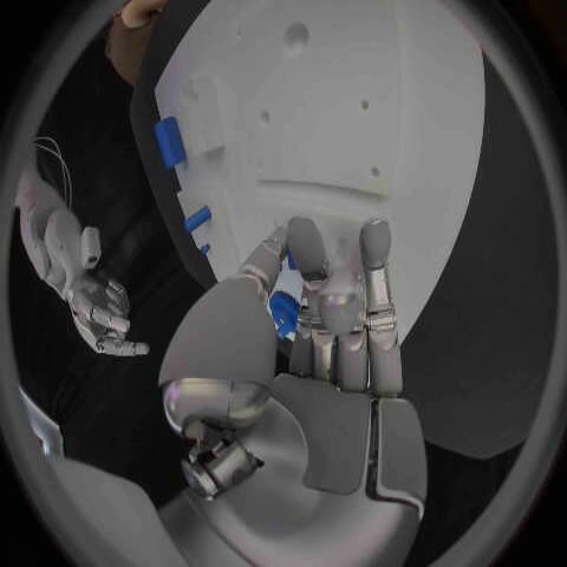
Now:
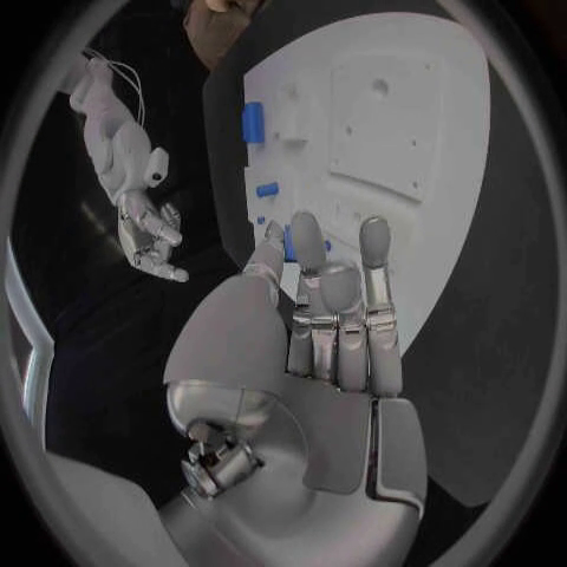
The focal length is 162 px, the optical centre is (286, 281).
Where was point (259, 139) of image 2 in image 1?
[177, 159]
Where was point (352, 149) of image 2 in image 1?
[276, 142]
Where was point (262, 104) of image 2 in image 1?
[175, 117]
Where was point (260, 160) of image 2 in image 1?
[188, 181]
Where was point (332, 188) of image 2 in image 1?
[265, 199]
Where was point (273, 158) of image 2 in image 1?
[199, 177]
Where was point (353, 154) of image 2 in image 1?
[279, 148]
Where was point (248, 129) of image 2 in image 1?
[163, 151]
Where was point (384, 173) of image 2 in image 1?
[327, 165]
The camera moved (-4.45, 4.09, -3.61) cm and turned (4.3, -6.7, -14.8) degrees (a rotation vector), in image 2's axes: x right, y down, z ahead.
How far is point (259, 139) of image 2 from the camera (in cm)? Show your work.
Same point in image 1: (177, 159)
Lens distortion: too large to triangulate
Depth by eye ≈ 23.6 cm
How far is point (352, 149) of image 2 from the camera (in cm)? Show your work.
Same point in image 1: (276, 142)
Lens distortion: too large to triangulate
Depth by eye ≈ 13.9 cm
